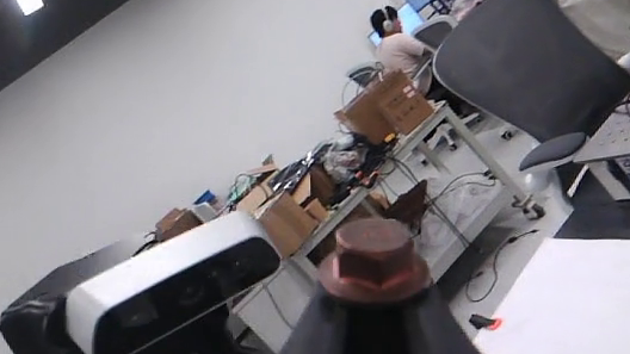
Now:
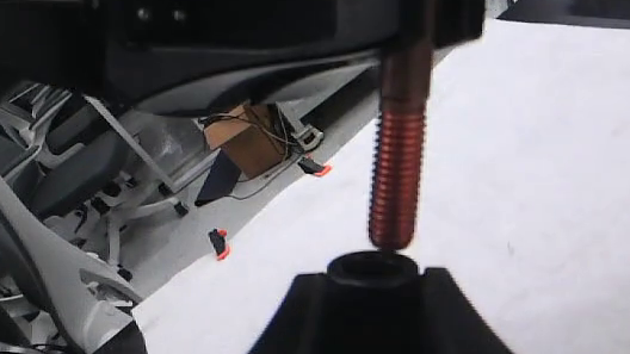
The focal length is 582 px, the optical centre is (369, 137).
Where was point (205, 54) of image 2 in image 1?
out of view
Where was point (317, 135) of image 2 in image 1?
hidden
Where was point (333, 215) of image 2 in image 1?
out of view
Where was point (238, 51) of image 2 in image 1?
out of view
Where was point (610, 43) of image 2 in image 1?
out of view
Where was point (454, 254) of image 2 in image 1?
out of view
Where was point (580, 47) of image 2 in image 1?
out of view
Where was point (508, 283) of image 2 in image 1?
out of view
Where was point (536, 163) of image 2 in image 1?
out of view
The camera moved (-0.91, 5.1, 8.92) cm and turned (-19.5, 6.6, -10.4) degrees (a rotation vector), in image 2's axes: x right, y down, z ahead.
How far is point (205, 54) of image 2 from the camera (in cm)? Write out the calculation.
Same point in image 1: out of view, so can't triangulate
Depth ≈ 12.6 cm
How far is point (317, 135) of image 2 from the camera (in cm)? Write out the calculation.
Same point in image 1: hidden, so can't triangulate
Depth ≈ 248.6 cm
